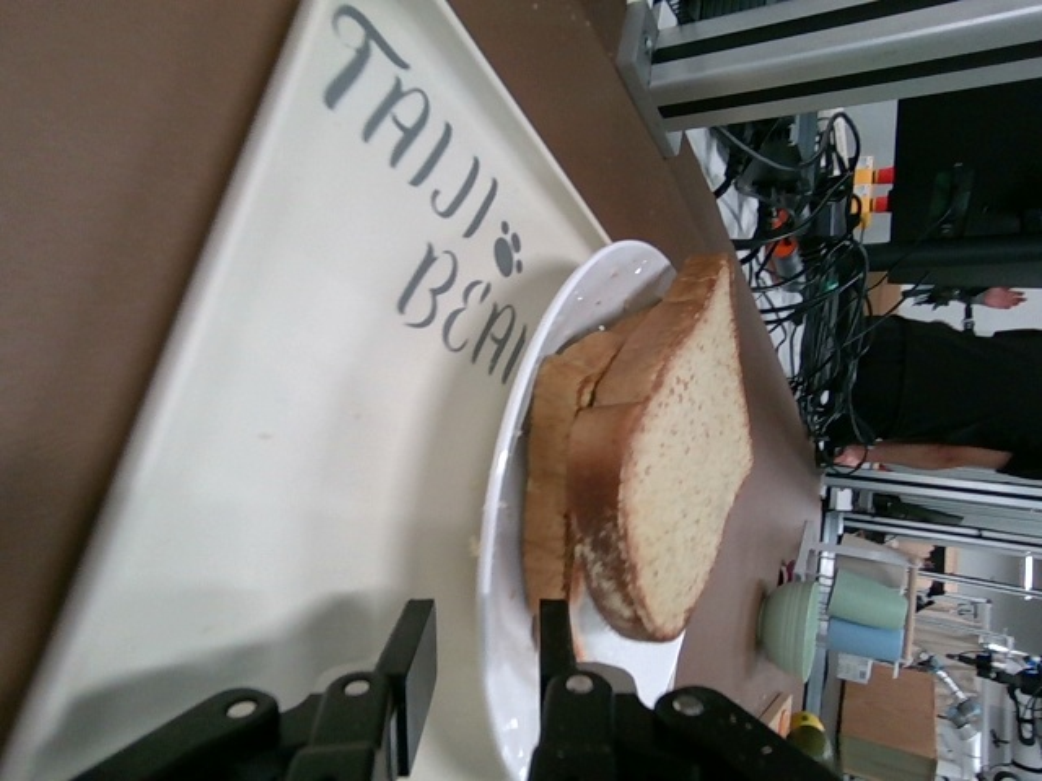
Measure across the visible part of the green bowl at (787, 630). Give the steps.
Real size ≈ 10.3 cm
Opposite edges: (783, 667), (793, 581)
Size in the image = √((793 - 783)² + (667 - 581)²) = 87 px
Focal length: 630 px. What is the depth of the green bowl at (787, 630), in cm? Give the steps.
Depth = focal length · real size / size in the image = 630 · 10.3 / 87 = 74.6 cm
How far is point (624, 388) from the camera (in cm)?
20.7
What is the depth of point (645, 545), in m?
0.209
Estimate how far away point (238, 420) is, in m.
0.143
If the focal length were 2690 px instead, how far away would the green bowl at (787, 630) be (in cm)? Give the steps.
Depth = focal length · real size / size in the image = 2690 · 10.3 / 87 = 318.5 cm
